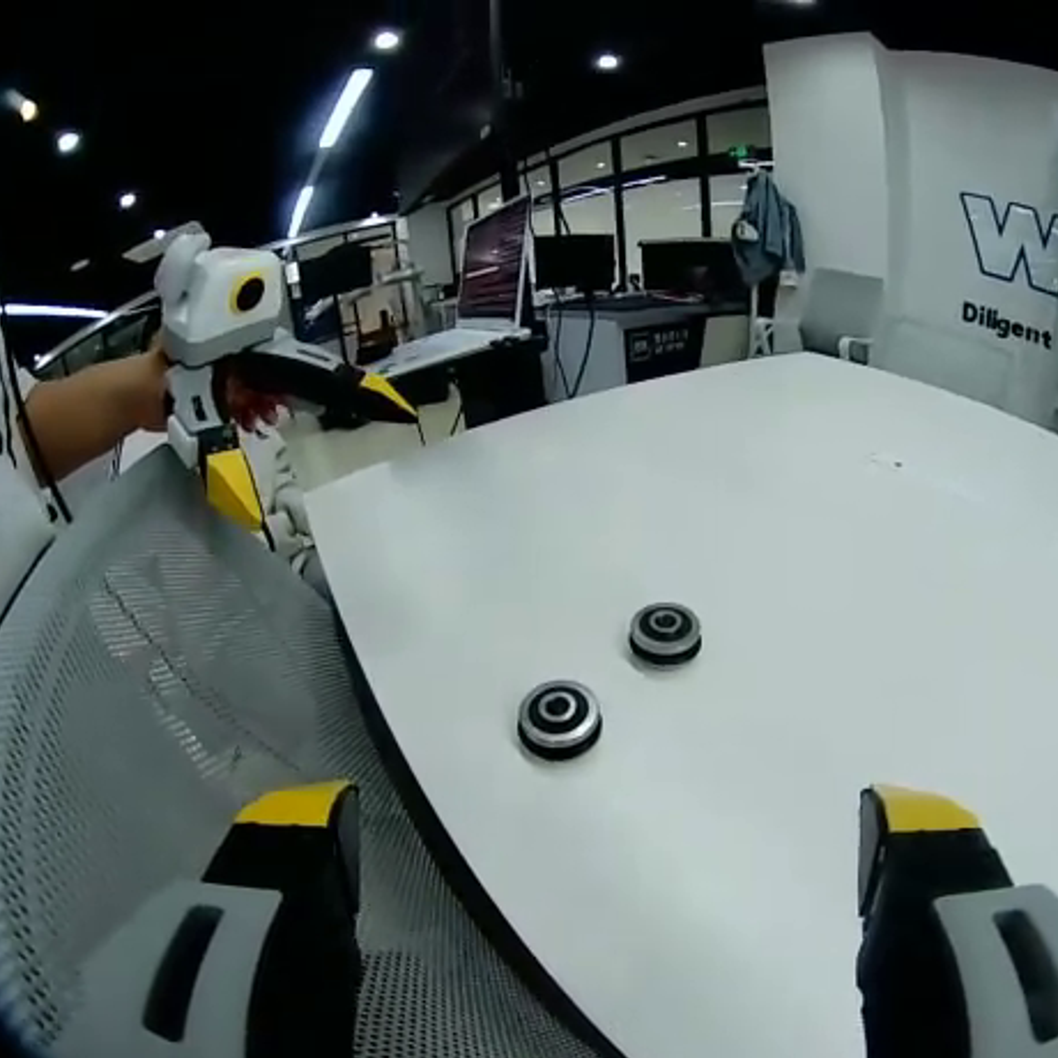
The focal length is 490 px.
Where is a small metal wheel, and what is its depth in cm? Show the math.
Pixel: (560, 723)
Edge pixels: (518, 721), (601, 721)
Size in pixels = 601 − 518 = 83 px
Real size ≈ 4.2 cm
Depth = focal length × real size ÷ size in pixels = 490 × 4.2 ÷ 83 = 24.8 cm
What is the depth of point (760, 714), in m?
0.25
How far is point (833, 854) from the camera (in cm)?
17.3
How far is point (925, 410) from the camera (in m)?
0.70
